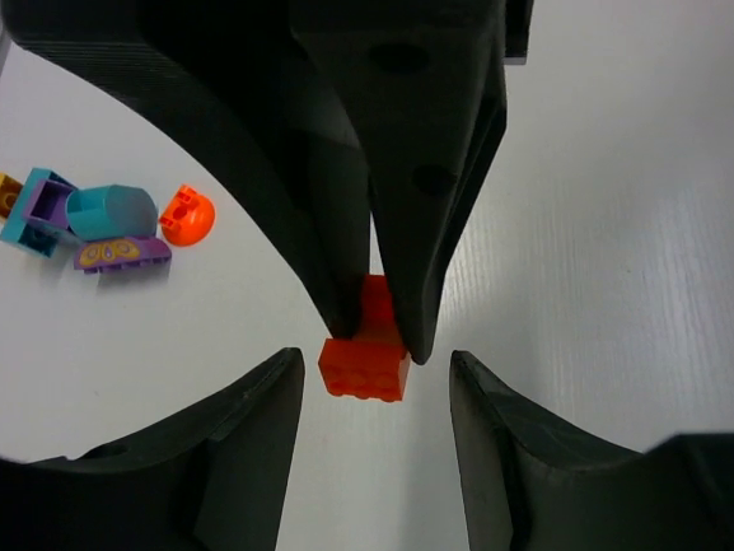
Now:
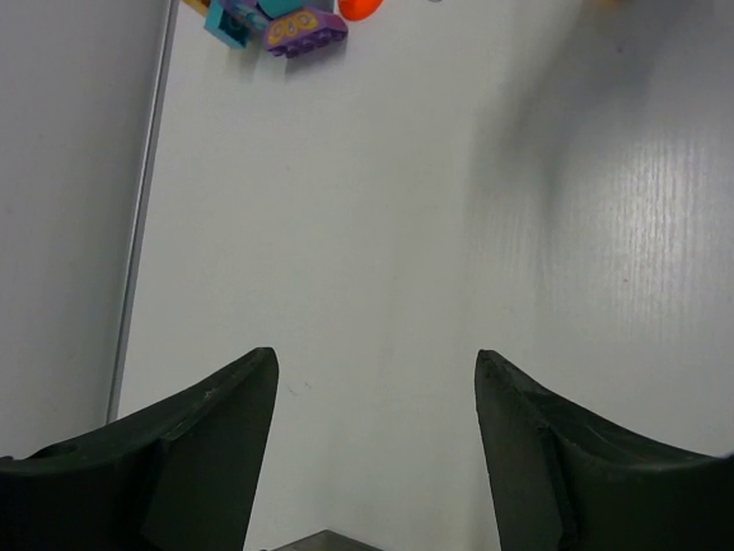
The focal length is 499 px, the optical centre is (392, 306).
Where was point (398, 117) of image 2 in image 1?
[225, 351]
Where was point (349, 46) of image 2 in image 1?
[173, 267]
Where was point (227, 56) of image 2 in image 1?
[25, 262]
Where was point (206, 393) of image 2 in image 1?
on the gripper
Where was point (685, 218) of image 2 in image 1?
hidden
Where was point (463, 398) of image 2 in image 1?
out of view
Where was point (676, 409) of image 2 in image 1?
out of view
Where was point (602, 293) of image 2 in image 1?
[428, 541]
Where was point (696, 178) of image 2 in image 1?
hidden
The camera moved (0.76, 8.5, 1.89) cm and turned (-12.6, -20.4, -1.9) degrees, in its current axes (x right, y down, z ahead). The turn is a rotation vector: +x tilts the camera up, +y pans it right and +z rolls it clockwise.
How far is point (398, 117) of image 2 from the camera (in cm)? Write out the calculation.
Same point in image 1: (225, 351)
Lens distortion: small
Without the rotation = (225, 351) rotated by (12.6, 20.4, 1.9) degrees = (409, 238)
Parallax in y = 238 - 117 = 121 px
Pixels from centre = 238 - 306 = -68 px
Depth = (focal length * move down - pixels from centre * move ahead) / parallax = (499 * 8.5 - (-68) * 1.89) / 121 = (4241.5 - (-128.52)) / 121 = 4370.02 / 121 = 36.1 cm
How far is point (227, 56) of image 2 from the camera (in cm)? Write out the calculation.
Same point in image 1: (25, 262)
Lens distortion: small
Without the rotation = (25, 262) rotated by (12.6, 20.4, 1.9) degrees = (244, 155)
Parallax in y = 155 - 56 = 99 px
Pixels from centre = 155 - 306 = -151 px
Depth = (focal length * move down - pixels from centre * move ahead) / parallax = (499 * 8.5 - (-151) * 1.89) / 99 = (4241.5 - (-285.39)) / 99 = 4526.89 / 99 = 45.7 cm
